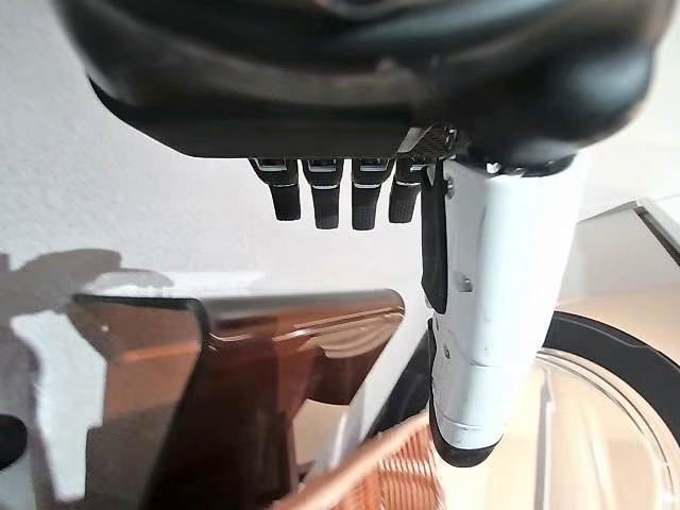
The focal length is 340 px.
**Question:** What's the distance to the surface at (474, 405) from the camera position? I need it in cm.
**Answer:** Approx. 10.2 centimetres.

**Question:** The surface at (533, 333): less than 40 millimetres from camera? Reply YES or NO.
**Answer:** NO.

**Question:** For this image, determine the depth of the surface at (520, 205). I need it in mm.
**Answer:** Approx. 65 millimetres.

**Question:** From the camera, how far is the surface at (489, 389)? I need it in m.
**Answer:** Approx. 0.097 metres.

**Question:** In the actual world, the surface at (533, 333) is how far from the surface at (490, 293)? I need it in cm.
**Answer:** Approx. 1.9 centimetres.

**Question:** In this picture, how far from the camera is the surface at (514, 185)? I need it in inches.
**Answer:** Approx. 2.5 inches.

